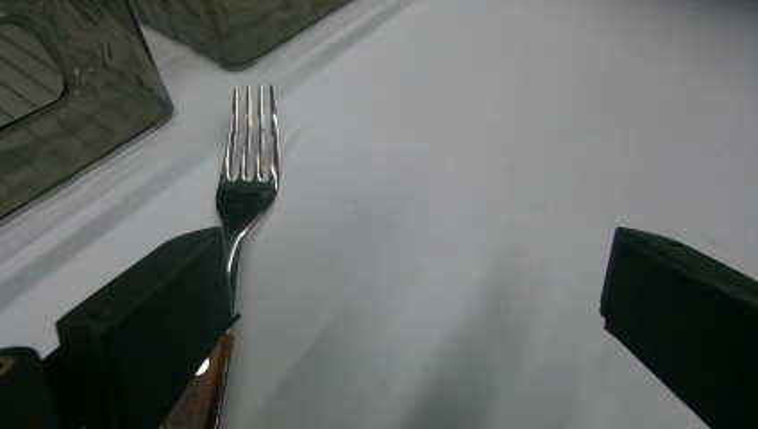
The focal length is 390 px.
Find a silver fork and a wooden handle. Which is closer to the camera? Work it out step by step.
Silver fork: at (249, 183), depth ≈ 16.3 cm
Wooden handle: at (199, 406), depth ≈ 11.0 cm
Depths: 11.0 < 16.3
Closer to the camera: wooden handle
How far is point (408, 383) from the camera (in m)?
0.12
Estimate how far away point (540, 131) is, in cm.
19.8
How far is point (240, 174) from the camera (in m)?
0.17
